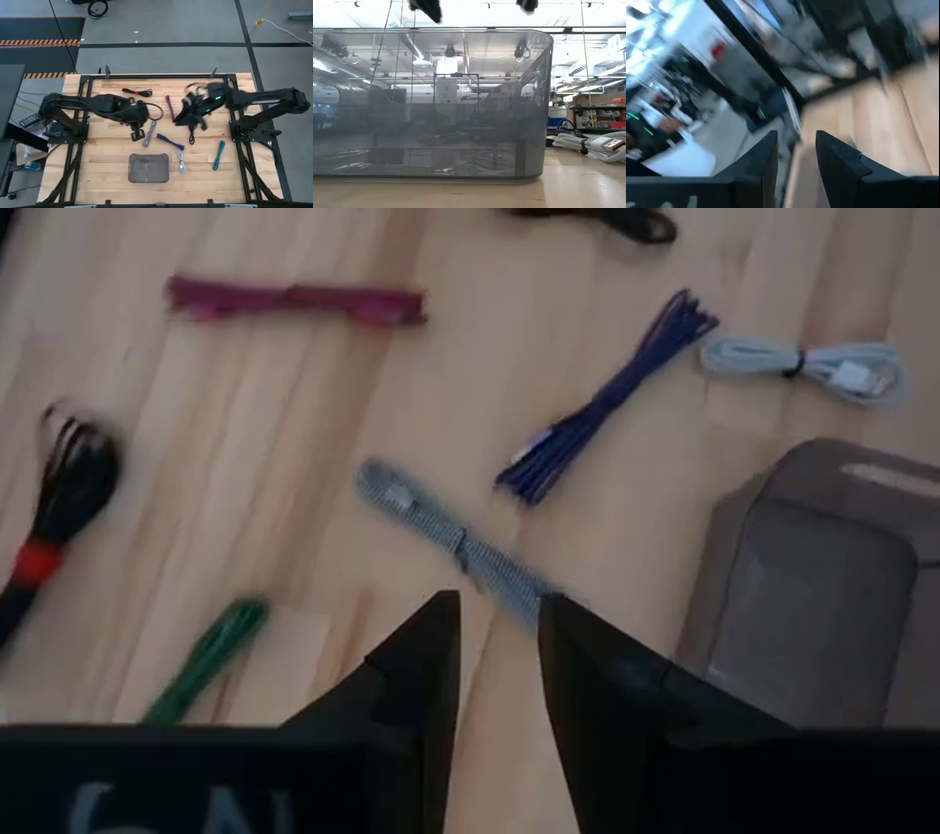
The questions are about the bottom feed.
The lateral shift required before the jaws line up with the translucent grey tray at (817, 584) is 207 millimetres right.
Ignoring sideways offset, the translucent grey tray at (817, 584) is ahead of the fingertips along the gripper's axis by 210 millimetres.
